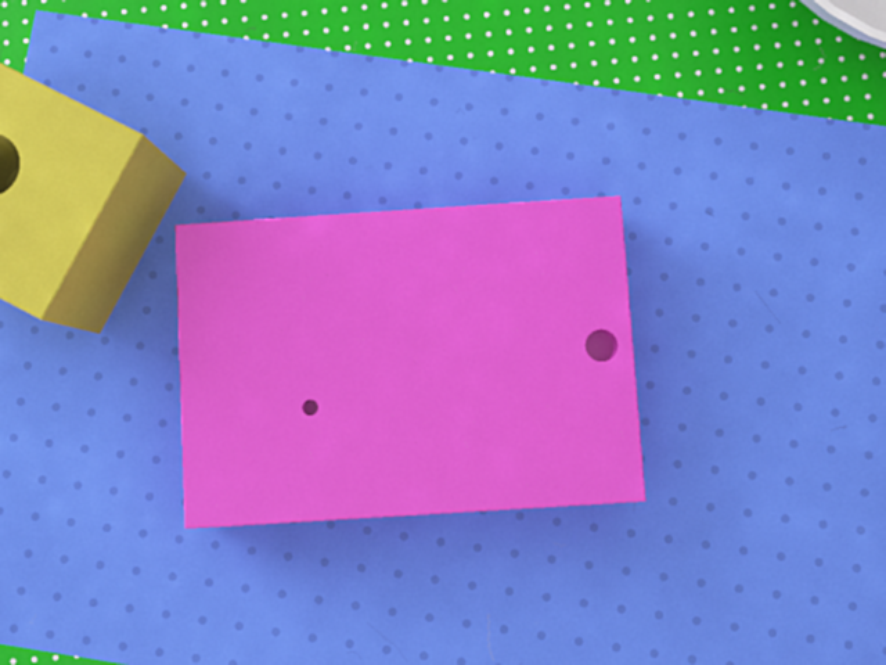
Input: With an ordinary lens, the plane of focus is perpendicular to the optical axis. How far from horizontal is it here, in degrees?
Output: 6 degrees
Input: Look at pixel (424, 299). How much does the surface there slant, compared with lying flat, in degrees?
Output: 0 degrees
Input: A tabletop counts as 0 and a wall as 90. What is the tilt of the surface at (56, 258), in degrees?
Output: 0 degrees
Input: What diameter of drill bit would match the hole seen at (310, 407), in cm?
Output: 0.6 cm
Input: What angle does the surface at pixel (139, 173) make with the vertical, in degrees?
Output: 0 degrees
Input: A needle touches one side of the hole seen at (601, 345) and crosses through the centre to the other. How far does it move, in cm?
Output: 1.2 cm
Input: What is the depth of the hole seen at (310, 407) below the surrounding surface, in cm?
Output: 0.7 cm
